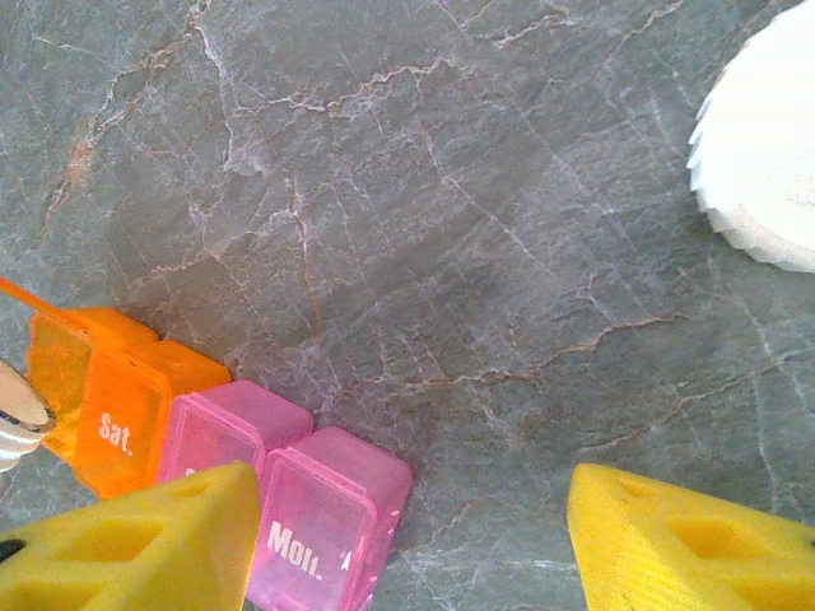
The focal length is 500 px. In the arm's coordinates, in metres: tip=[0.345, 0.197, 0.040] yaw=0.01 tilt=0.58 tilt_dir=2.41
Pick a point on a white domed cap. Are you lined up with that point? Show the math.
White domed cap: pixel (751, 164)
Going straight down, the gripper lands at: (457, 448)
Error right in the image: about 0.053 m
Error up in the image: about 0.056 m
Image right, in the arm's axes = (cos(yaw), sin(yaw)) = (cos(0.01), sin(0.01)) = (1.000, 0.010)
Image up, in the arm's axes = (-sin(yaw), cos(yaw)) = (-0.010, 1.000)
Move = error right * image right + error up * image up = 0.053 * (1.000, 0.010) + 0.056 * (-0.010, 1.000) = (0.052, 0.057) m
Goal = tip + move = (0.345, 0.197) + (0.052, 0.057) = (0.397, 0.254) m
Distance to move = sqrt(0.052^2 + 0.057^2) = 0.077 m
Lined up (within 0.02 m)? 0.077 >= 0.02, so no
